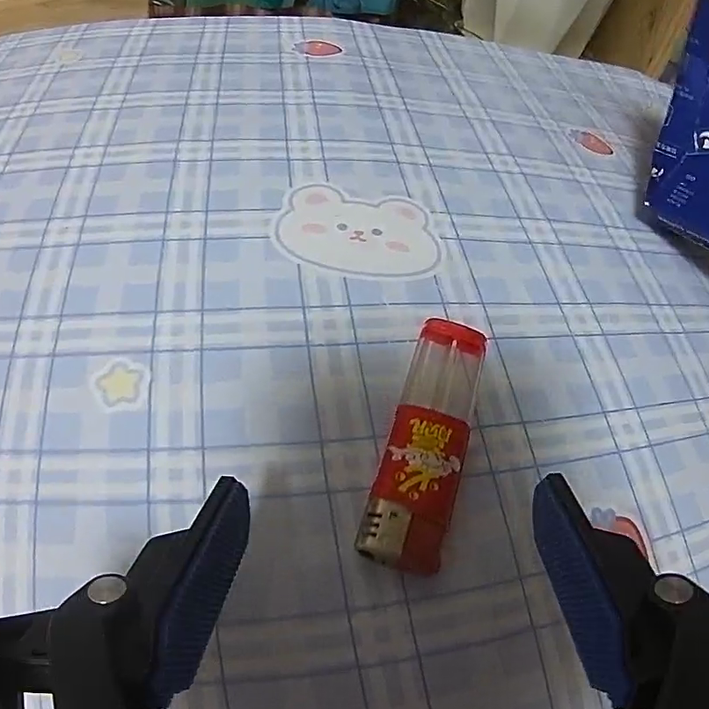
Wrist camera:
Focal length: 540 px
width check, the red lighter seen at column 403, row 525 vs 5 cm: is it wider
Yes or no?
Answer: No
